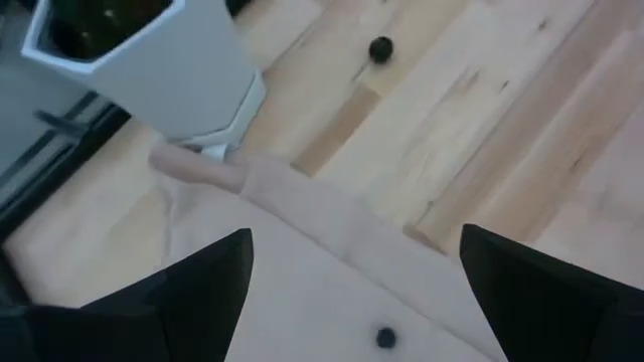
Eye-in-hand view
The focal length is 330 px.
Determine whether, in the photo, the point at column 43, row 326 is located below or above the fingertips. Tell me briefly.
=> The point at column 43, row 326 appears below the fingertips in the photo.
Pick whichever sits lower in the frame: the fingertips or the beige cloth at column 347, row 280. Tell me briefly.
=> In the frame, the beige cloth at column 347, row 280 appears lower than the fingertips.
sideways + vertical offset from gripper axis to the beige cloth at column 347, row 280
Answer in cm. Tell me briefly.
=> The gripper should go 0.7 centimeters right and 10.4 centimeters down.
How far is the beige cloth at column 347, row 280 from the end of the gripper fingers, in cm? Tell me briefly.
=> About 16.0 centimeters.
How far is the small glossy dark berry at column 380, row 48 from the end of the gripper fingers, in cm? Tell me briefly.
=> About 25.8 centimeters.
